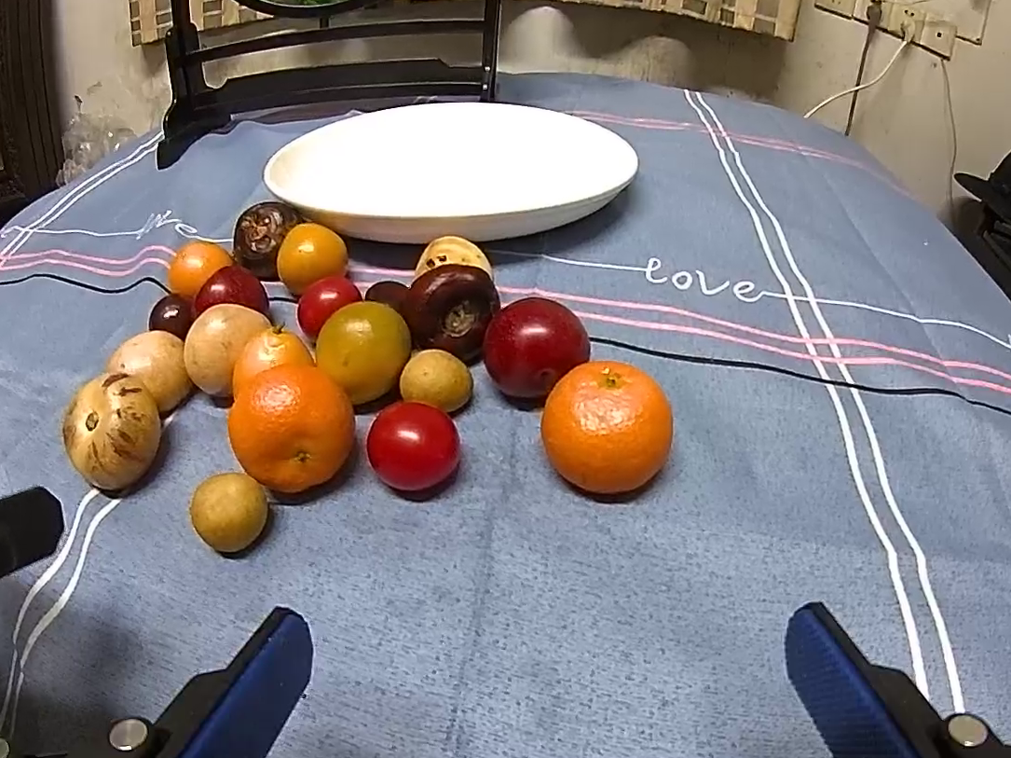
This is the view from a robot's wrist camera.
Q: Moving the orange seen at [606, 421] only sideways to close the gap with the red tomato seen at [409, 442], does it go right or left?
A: left
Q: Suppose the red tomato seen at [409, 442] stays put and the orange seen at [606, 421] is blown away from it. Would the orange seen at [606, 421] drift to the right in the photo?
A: yes
